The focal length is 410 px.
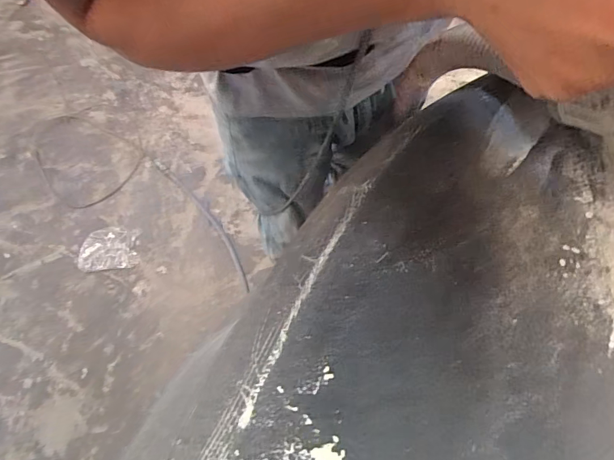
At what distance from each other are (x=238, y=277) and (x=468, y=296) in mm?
1196

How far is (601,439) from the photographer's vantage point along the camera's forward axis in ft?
0.54

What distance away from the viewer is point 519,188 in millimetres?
232

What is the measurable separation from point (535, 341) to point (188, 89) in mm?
1668

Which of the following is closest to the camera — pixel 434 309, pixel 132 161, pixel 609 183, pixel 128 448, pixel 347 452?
pixel 347 452

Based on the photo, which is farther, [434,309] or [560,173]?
[560,173]

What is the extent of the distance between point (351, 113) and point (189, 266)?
965 mm

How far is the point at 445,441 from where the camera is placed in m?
0.17

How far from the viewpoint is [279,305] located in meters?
0.24

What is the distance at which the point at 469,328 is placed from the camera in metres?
0.19

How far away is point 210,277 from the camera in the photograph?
1.35m

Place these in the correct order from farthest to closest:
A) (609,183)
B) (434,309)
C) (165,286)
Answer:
(165,286), (609,183), (434,309)

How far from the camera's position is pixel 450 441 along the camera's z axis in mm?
172

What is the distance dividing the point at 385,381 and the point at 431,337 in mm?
31

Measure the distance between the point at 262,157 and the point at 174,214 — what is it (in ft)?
3.10

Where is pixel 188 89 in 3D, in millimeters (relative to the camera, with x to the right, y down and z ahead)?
(-469, -557, 1630)

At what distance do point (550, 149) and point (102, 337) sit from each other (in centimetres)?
136.1

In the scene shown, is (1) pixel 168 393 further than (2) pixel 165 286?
No

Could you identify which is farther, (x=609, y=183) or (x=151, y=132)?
(x=151, y=132)

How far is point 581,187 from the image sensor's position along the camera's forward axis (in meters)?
0.23

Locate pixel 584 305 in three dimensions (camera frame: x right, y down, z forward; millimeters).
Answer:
(132, 36, 192)

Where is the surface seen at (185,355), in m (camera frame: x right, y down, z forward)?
(-0.363, 0.377, 1.234)

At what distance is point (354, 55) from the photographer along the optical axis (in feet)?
1.36
